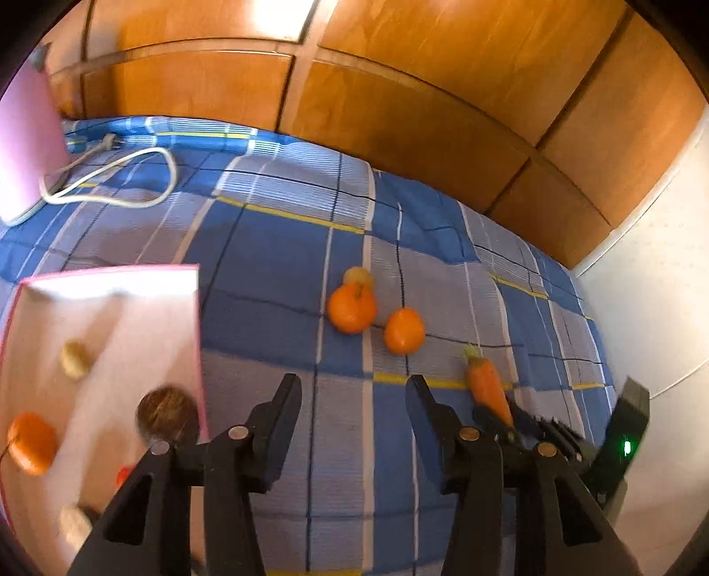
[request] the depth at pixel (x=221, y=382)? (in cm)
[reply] Around 16.7 cm.
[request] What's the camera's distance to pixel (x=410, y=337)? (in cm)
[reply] I'd say 21.6 cm.
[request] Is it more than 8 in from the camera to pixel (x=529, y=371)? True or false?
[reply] true
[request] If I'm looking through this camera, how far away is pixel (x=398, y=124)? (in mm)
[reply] That's 319 mm.
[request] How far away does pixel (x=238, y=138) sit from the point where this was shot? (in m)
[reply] 0.306 m, roughly.
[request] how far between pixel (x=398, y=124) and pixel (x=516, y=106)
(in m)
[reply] The distance is about 0.192 m.
